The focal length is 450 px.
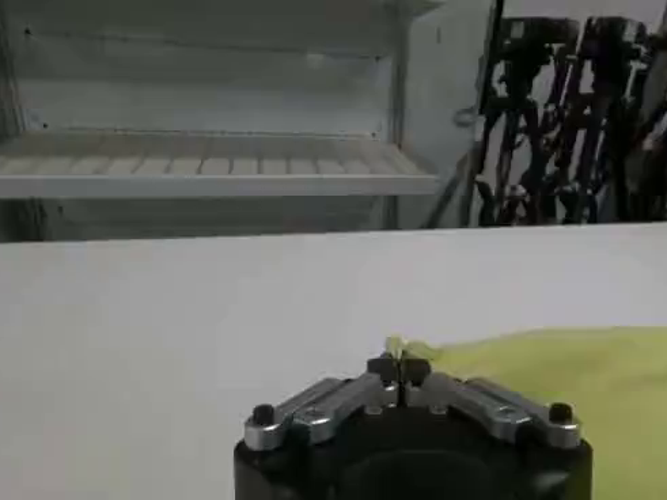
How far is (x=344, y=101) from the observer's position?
119.5 centimetres

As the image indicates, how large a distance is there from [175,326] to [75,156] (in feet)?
2.533

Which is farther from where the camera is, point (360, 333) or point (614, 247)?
point (614, 247)

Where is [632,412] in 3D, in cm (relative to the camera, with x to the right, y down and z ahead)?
(17.2, 9.3, 24.1)

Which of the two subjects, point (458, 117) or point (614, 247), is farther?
point (458, 117)

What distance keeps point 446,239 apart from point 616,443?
27.1 centimetres

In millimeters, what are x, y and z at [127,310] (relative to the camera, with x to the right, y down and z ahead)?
(-145, 43, 328)

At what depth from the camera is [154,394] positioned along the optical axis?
0.838 feet

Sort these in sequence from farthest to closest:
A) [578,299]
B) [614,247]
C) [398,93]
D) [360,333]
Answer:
[398,93]
[614,247]
[578,299]
[360,333]

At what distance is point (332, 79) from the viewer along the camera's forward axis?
1.168m

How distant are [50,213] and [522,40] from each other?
3.895 ft

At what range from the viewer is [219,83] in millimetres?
1126

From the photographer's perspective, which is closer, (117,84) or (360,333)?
(360,333)

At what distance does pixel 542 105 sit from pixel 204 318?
93.8cm

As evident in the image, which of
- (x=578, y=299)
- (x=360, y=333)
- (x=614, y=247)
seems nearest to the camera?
(x=360, y=333)

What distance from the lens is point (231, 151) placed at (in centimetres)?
102.8

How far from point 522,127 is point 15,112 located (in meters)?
1.151

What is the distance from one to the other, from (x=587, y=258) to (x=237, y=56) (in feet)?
3.143

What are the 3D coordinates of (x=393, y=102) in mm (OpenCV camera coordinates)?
(163, -396, 1200)

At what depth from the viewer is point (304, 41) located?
112.2cm

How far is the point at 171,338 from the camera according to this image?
0.301 m

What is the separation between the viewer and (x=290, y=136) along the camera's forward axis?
1.187 metres

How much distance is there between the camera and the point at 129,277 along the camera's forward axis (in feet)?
1.215
